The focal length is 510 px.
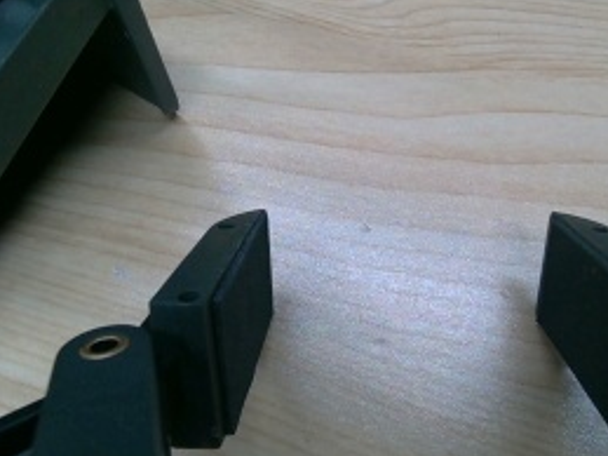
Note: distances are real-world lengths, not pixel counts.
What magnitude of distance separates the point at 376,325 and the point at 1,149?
8.0cm

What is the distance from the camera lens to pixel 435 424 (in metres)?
0.095

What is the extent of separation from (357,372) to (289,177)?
50 millimetres

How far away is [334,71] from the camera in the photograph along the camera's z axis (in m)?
0.141

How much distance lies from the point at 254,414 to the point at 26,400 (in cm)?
4.5

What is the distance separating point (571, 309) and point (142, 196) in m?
0.097

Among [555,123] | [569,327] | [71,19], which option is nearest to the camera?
[569,327]

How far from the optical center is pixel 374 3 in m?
0.154

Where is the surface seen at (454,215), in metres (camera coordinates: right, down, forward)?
(0.035, -0.003, 0.116)

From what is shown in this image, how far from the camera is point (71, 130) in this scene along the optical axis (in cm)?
14.0

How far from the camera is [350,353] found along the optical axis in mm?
103

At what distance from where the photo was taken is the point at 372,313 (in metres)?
0.107

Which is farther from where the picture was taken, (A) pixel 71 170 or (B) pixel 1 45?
(A) pixel 71 170

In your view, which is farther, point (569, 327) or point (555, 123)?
point (555, 123)

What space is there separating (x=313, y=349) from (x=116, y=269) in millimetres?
48

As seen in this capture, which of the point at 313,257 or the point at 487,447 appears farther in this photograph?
the point at 313,257

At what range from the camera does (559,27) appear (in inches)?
5.61

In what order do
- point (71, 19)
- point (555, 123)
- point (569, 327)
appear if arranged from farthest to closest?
point (555, 123) → point (71, 19) → point (569, 327)

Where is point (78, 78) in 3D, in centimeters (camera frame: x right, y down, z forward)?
(-6.1, -4.1, 14.7)

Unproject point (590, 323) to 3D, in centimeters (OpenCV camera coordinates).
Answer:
(4.4, 1.5, 7.3)

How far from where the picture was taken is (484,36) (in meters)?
0.143

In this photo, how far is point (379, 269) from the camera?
0.112m
